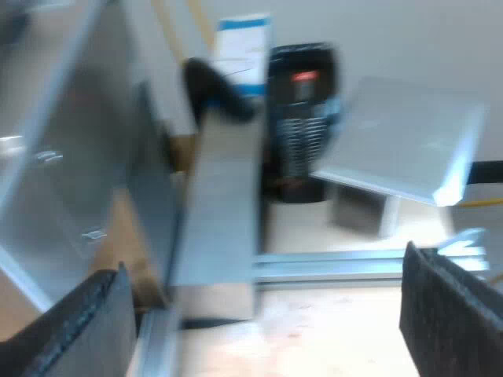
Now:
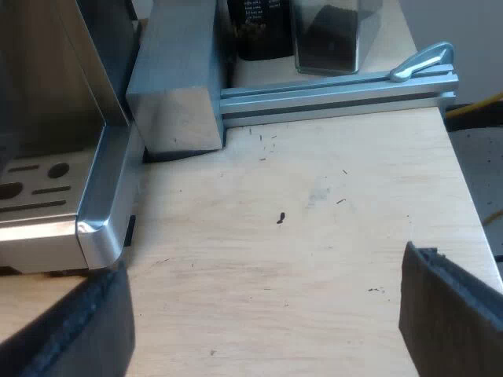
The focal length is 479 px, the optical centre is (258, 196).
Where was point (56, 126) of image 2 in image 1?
hidden
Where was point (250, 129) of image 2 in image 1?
[280, 294]
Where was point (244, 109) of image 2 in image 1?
[276, 279]
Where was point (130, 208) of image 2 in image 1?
out of view
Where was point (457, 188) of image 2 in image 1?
out of view
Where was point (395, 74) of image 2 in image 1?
hidden
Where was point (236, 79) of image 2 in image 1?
[266, 227]
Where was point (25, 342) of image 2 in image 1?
on the gripper
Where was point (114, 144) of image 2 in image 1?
[155, 332]
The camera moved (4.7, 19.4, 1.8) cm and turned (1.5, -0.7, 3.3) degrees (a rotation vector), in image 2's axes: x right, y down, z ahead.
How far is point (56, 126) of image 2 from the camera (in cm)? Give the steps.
In image 1: hidden, so can't triangulate
Depth ≈ 46.3 cm
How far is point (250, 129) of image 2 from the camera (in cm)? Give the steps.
In image 1: (280, 294)
Lens distortion: small
Without the rotation = (280, 294) rotated by (-1.5, 0.7, -3.3) degrees = (292, 306)
Shift in y = 306 − 129 = 177 px
Pixels from centre = 306 − 196 = 110 px
Depth = (focal length × move down − pixels from centre × move ahead) / shift = (479 × 19.4 − 110 × 1.8) / 177 = (9292.6 − 198) / 177 = 9094.6 / 177 = 51.4 cm
